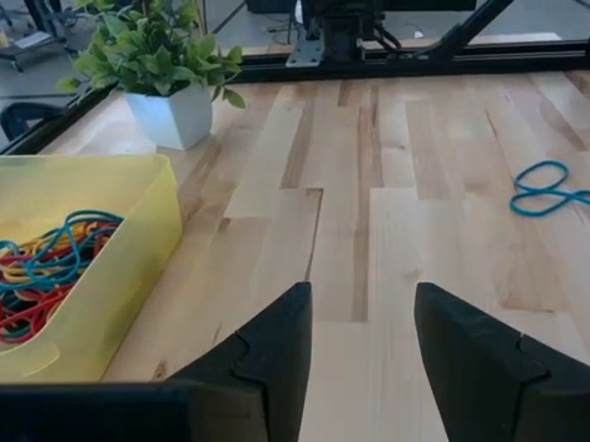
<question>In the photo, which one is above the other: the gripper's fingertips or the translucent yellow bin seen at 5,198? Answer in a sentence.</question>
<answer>In the photo, the translucent yellow bin seen at 5,198 is above the gripper's fingertips.</answer>
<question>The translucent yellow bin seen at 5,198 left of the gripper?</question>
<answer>Yes</answer>
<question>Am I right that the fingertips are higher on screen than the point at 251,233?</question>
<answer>No.</answer>
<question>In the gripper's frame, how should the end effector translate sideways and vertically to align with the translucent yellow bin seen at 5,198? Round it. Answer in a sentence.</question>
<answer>The in-plane displacement from the gripper axis to the translucent yellow bin seen at 5,198 amounts to 0.31 meters left and 0.04 meters down.</answer>
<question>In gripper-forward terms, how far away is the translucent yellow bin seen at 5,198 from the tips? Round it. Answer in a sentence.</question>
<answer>Measured along the approach axis, the fingertips are short of the translucent yellow bin seen at 5,198 by 0.26 meters.</answer>
